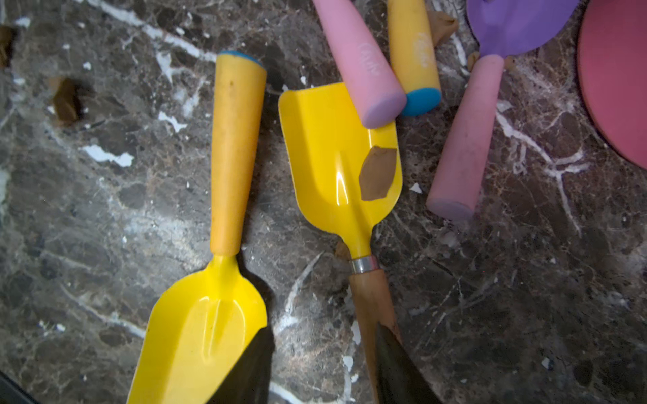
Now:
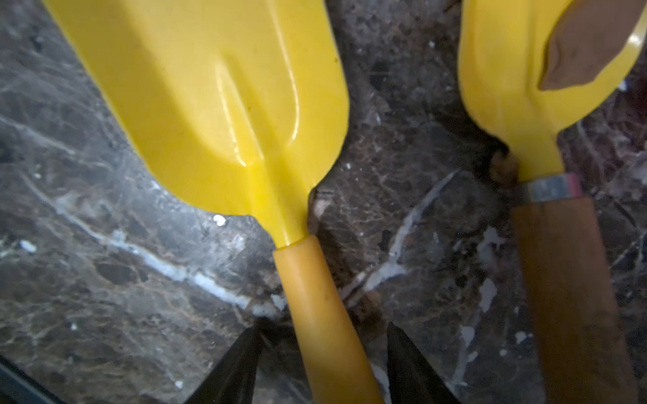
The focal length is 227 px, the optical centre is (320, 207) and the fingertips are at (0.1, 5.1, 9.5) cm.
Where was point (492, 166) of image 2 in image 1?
[336, 250]
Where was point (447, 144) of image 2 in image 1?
[312, 238]
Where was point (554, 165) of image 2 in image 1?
[364, 250]
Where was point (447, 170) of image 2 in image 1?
[315, 253]
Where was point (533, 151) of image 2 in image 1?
[353, 242]
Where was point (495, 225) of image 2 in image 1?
[350, 285]
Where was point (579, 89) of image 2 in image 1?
[382, 199]
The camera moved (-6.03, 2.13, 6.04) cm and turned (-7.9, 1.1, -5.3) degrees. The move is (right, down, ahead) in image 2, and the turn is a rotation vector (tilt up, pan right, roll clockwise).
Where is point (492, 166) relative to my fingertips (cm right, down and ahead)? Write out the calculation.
Match in image 1: (336, 250)
Lens distortion: small
Without the rotation = (336, 250) rotated by (7.9, -1.1, 5.3) degrees = (329, 219)
Disparity in x = 329 - 492 = -163 px
Pixels from centre = 329 - 320 = 9 px
Depth = (focal length * move right - pixels from centre * move ahead) / disparity = (227 * (-6.03) - 9 * 6.04) / (-163) = (-1368.81 - 54.36) / (-163) = -1423.17 / (-163) = 8.7 cm
Right of the camera = (x - centre x) * depth / focal length = (492 - 320) * 8.7 / 227 = 6.6 cm
Down from the camera = (y - centre y) * depth / focal length = (166 - 207) * 8.7 / 227 = -1.6 cm
From the fingertips = (right, down, depth) - fingertips = (6.6, -1.6, 8.7) - (0.1, 5.1, 9.5) = (6.5, -6.7, -0.8) cm
Between the fingers? no
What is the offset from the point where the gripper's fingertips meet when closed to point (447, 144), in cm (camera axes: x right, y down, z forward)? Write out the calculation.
Match in image 1: (312, 238)
Lens distortion: small
Without the rotation = (312, 238) rotated by (7.9, -1.1, 5.3) degrees = (306, 206)
Disparity in x = 306 - 447 = -141 px
Pixels from centre = 306 - 320 = -14 px
Depth = (focal length * move right - pixels from centre * move ahead) / disparity = (227 * (-6.03) - (-14) * 6.04) / (-141) = (-1368.81 - (-84.56)) / (-141) = -1284.25 / (-141) = 9.1 cm
Right of the camera = (x - centre x) * depth / focal length = (447 - 320) * 9.1 / 227 = 5.1 cm
Down from the camera = (y - centre y) * depth / focal length = (144 - 207) * 9.1 / 227 = -2.5 cm
From the fingertips = (right, down, depth) - fingertips = (5.1, -2.5, 9.1) - (0.1, 5.1, 9.5) = (5.0, -7.6, -0.4) cm
Between the fingers? no
